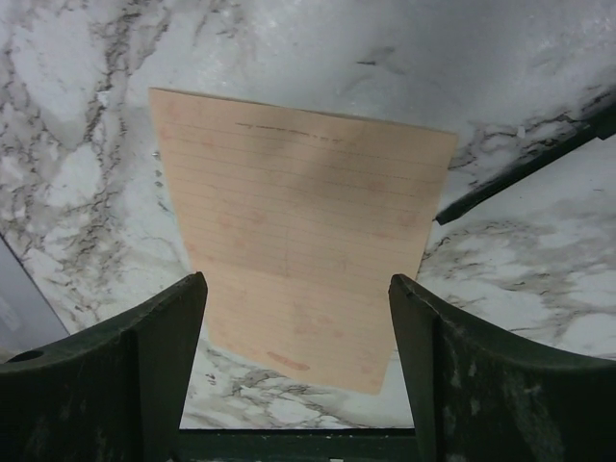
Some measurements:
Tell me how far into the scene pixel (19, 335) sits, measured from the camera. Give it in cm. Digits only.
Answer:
43.3
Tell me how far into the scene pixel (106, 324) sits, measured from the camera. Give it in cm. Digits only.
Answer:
9.6
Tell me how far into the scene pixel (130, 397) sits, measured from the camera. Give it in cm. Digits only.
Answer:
8.8
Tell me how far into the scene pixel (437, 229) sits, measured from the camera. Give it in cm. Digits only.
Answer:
17.7
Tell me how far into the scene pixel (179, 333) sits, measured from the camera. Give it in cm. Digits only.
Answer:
11.9
